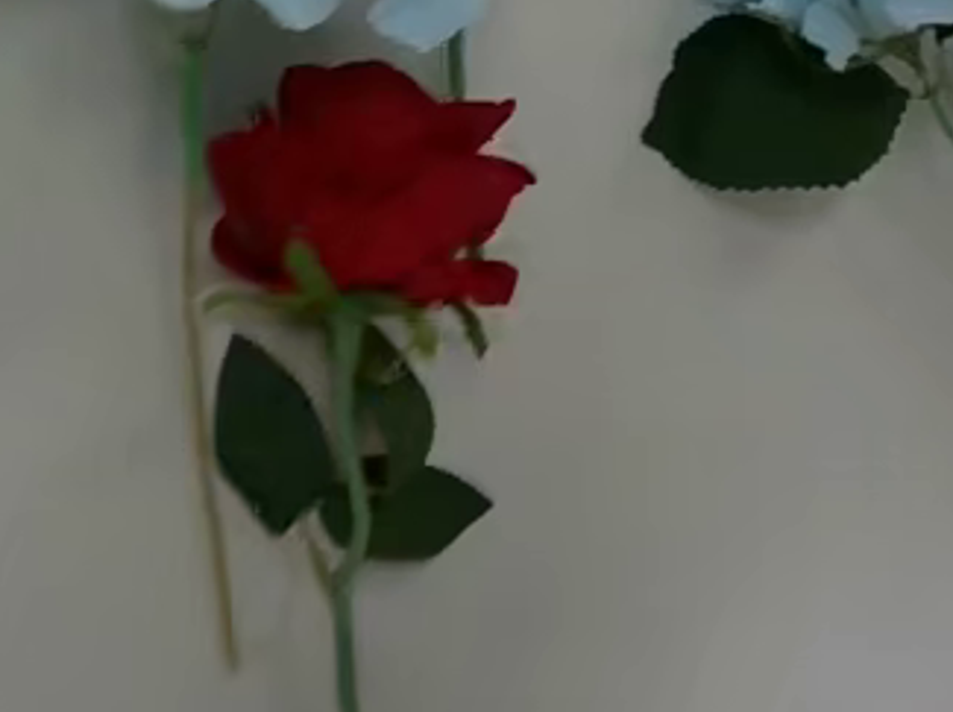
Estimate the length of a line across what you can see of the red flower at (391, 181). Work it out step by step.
Real size ≈ 8.2 cm
Opposite edges: (210, 164), (514, 194)
Size in pixels = sqrt((514 - 210)^2 + (194 - 164)^2) = 305 px
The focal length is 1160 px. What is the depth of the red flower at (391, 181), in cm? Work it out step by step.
Distance from the camera = focal length * real size / size in pixels = 1160 * 8.2 / 305 = 31.2 cm
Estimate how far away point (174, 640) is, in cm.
31.6
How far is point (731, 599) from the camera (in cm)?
41.4
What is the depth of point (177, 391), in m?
0.328
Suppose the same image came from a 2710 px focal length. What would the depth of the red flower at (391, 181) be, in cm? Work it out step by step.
Distance from the camera = focal length * real size / size in pixels = 2710 * 8.2 / 305 = 72.9 cm
